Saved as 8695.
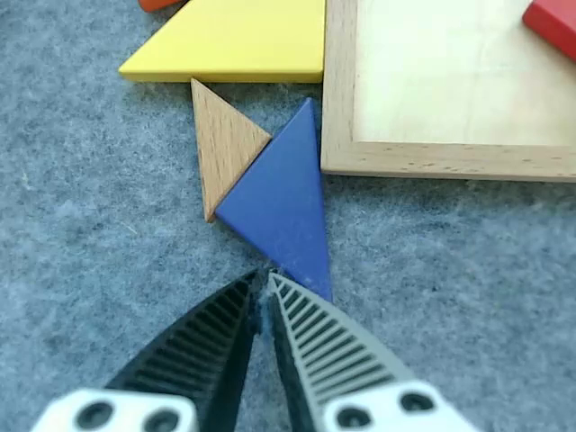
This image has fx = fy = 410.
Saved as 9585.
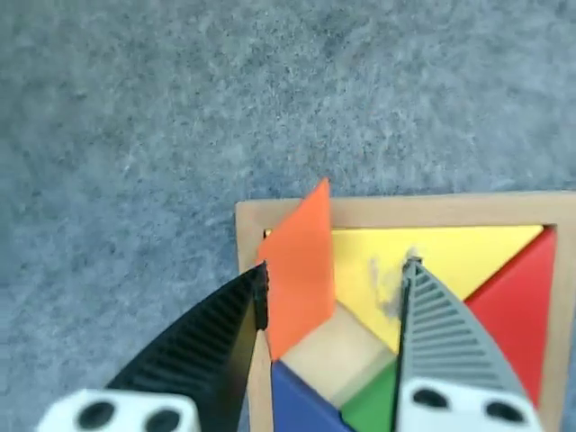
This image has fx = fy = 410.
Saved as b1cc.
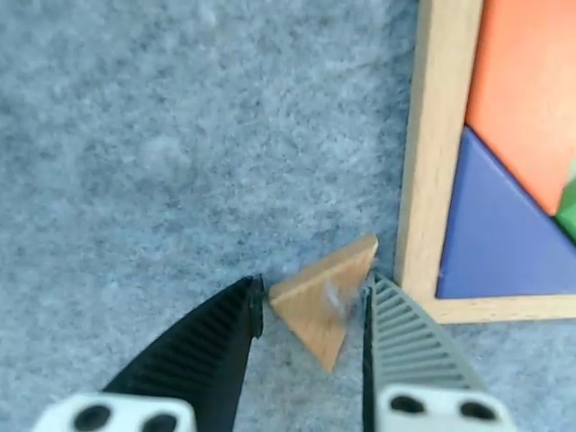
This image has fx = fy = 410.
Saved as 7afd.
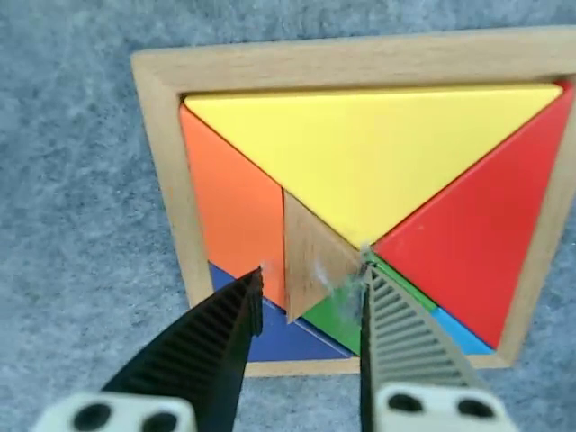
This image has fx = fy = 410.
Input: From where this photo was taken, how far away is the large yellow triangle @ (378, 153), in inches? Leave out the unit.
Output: 4.4
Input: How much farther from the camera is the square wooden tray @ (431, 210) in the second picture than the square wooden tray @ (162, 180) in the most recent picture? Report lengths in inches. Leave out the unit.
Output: 0.9
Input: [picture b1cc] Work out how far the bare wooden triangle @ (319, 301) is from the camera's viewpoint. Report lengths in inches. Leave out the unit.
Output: 4.7
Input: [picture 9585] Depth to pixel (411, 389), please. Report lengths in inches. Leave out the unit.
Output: 3.0
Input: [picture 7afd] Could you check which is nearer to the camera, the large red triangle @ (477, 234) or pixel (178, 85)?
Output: pixel (178, 85)
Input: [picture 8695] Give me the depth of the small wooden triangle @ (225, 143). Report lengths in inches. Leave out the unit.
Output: 5.1
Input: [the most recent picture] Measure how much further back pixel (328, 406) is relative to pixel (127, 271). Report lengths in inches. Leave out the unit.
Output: 1.6
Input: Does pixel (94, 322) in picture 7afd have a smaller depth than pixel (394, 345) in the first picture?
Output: No.
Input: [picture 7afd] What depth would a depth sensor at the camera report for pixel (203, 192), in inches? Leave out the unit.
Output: 4.8
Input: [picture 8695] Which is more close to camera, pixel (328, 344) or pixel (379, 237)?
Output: pixel (328, 344)
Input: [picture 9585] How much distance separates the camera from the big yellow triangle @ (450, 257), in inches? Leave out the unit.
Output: 5.7
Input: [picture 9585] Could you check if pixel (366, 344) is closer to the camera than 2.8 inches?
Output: No.
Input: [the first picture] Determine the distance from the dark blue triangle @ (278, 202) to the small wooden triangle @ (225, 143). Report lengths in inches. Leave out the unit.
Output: 1.0
